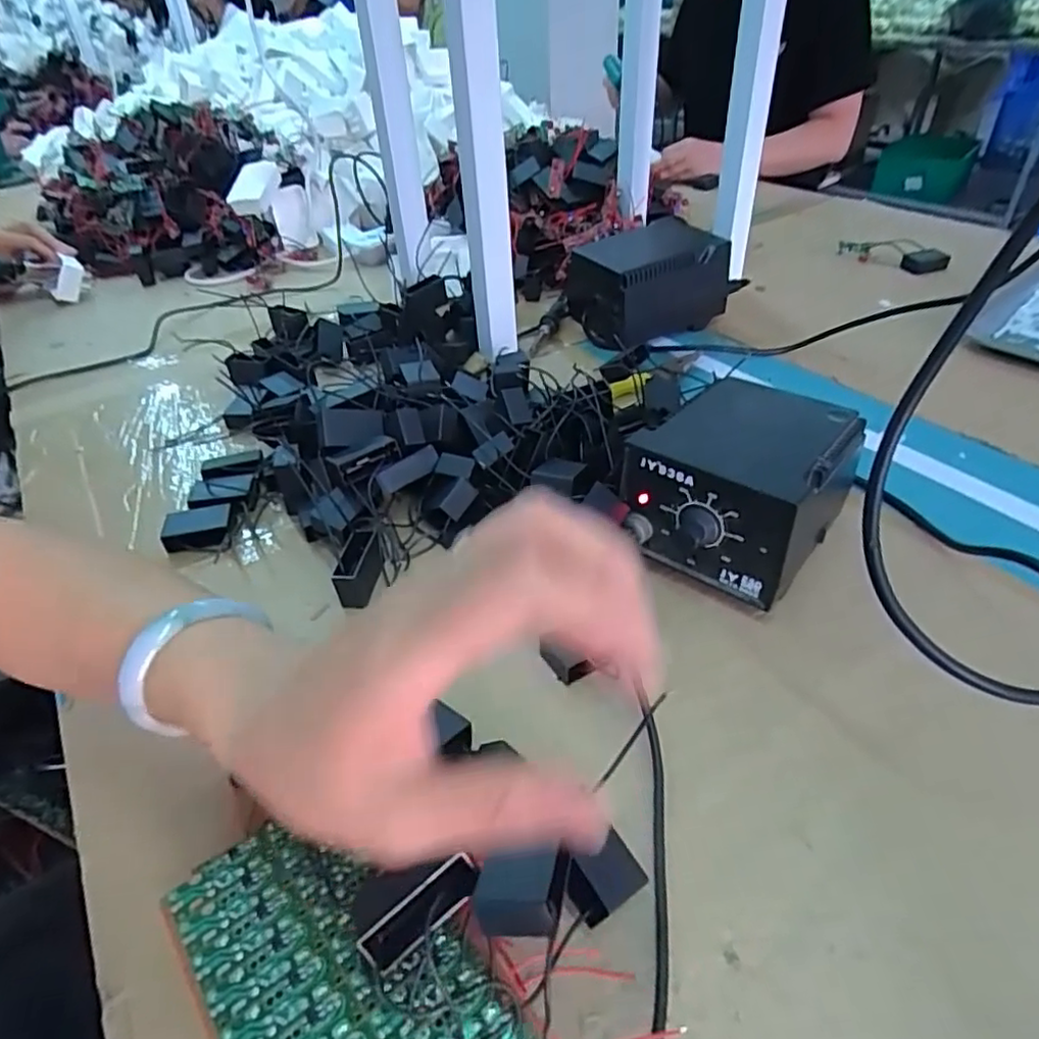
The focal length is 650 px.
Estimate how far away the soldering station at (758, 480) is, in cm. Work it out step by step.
Edges: (628, 438), (826, 534)
True span ≈ 14.9 cm
Span in pixels = √((826 − 628)² + (534 − 438)²) = 220 px
Distance = focal length × true span / span in pixels = 650 × 14.9 / 220 = 44.0 cm
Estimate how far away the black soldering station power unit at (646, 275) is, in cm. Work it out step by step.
Edges: (565, 282), (729, 282)
True span ≈ 18.7 cm
Span in pixels = 729 − 565 = 164 px
Distance = focal length × true span / span in pixels = 650 × 18.7 / 164 = 74.1 cm
